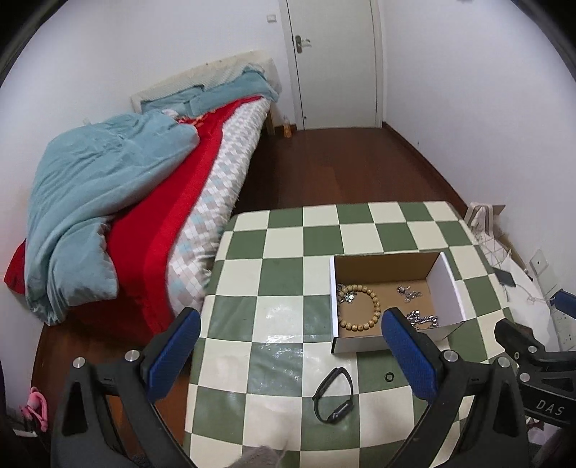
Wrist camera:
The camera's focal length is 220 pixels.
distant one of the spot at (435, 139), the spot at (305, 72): the spot at (305, 72)
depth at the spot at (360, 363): 247mm
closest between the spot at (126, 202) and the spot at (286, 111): the spot at (126, 202)
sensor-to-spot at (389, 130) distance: 1785mm
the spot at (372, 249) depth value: 373mm
